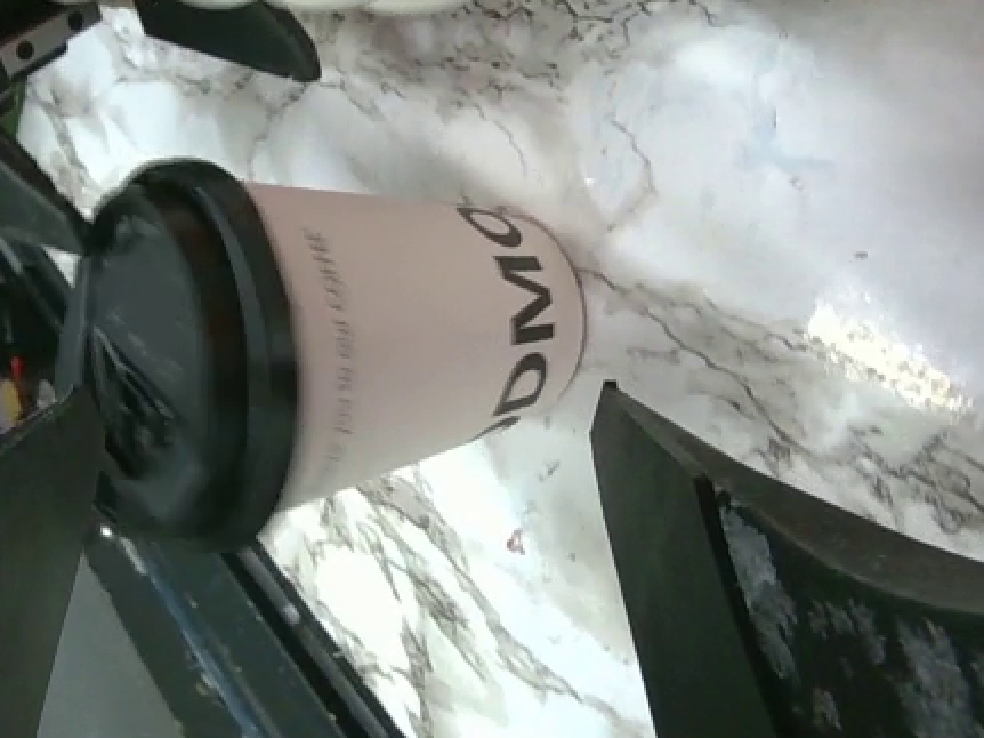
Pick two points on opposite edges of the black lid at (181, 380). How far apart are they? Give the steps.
Real size ≈ 7.9 cm
Edges: (181, 163), (181, 538)
Size in pixels = 538 - 163 = 375 px
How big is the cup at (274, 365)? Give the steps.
Real size ≈ 12.9 cm
Edges: (71, 332), (546, 410)
Size in pixels = √((546 - 71)² + (410 - 332)²) = 481 px
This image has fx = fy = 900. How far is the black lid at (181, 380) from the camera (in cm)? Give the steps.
Distance = focal length × real size / size in pixels = 900 × 7.9 / 375 = 19.0 cm
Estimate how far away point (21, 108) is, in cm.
59.6
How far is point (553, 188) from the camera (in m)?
0.25
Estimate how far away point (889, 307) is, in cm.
18.8
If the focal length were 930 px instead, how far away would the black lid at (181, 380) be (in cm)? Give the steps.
Distance = focal length × real size / size in pixels = 930 × 7.9 / 375 = 19.6 cm
